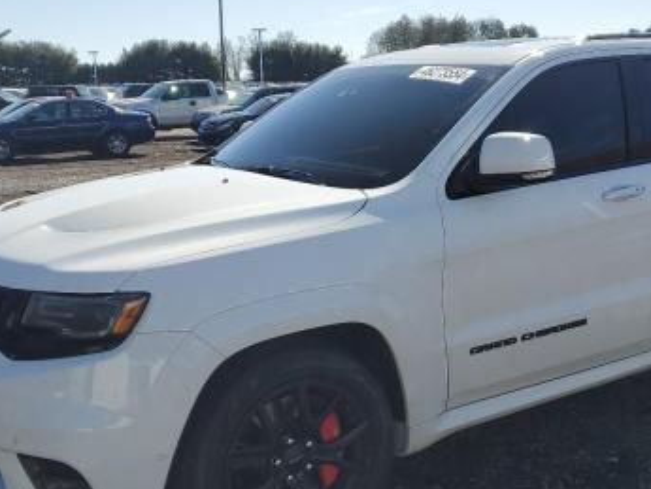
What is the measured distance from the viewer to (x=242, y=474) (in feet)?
10.9

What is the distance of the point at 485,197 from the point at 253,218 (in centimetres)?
92

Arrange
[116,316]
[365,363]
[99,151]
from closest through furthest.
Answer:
[116,316] → [365,363] → [99,151]

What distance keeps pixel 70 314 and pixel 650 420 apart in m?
3.06

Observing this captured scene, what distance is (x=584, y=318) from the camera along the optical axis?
396cm

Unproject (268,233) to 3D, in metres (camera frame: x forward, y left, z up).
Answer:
(3.30, 0.19, 0.04)

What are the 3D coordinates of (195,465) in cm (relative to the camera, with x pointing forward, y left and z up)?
(313, 42, -72)

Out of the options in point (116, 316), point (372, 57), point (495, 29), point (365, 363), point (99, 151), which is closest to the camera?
point (116, 316)

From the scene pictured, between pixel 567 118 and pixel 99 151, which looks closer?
pixel 567 118

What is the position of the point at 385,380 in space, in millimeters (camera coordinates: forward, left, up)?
(3598, -226, -508)

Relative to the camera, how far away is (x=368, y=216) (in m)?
3.45

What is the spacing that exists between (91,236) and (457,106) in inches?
60.3

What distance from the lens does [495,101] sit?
12.7 feet

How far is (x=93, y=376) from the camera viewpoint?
2981mm

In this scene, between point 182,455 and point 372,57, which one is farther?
point 372,57

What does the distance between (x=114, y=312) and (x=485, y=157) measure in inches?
57.9

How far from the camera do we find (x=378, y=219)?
136 inches

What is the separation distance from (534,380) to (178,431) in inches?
61.9

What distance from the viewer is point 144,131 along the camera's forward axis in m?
24.3

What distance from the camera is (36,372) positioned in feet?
9.93

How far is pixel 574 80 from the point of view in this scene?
13.6 ft

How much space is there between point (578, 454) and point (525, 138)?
1.65m

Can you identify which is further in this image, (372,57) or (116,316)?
(372,57)
